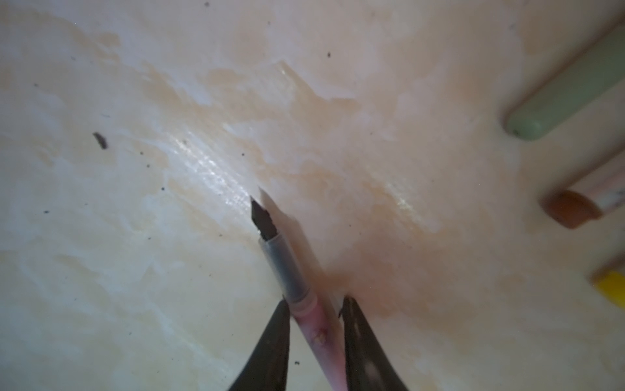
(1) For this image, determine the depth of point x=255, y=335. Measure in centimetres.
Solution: 10.6 cm
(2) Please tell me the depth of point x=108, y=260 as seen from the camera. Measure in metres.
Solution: 0.099 m
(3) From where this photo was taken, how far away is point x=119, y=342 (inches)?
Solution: 4.5 in
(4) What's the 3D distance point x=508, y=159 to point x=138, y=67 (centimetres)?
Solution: 12.8 cm
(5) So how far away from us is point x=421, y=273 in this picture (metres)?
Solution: 0.089 m
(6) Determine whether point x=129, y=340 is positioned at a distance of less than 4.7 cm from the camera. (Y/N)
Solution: N
